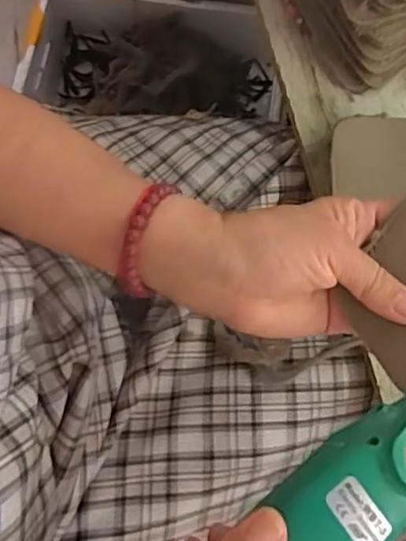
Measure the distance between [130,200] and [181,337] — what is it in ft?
0.588

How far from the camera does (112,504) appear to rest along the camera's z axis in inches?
18.16

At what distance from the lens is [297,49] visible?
0.477 metres

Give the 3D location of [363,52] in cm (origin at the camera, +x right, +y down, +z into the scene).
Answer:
(12.2, -16.4, 43.4)

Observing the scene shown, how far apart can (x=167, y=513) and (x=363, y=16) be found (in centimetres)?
36.3

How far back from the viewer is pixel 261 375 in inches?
18.41

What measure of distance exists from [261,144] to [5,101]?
21.8 centimetres

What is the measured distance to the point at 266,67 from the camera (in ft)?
3.336

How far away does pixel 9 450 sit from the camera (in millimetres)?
324

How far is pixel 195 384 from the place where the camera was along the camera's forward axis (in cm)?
48.1

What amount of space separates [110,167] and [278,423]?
22.5 centimetres

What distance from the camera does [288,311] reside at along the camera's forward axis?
1.099 ft

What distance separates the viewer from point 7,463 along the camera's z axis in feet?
1.049

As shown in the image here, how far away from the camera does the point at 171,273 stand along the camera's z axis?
33.4cm

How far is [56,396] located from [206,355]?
0.135 metres

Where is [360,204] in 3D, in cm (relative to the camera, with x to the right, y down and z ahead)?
(8.8, -3.8, 34.0)

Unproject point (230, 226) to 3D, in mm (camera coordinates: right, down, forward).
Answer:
(14, -25, 320)
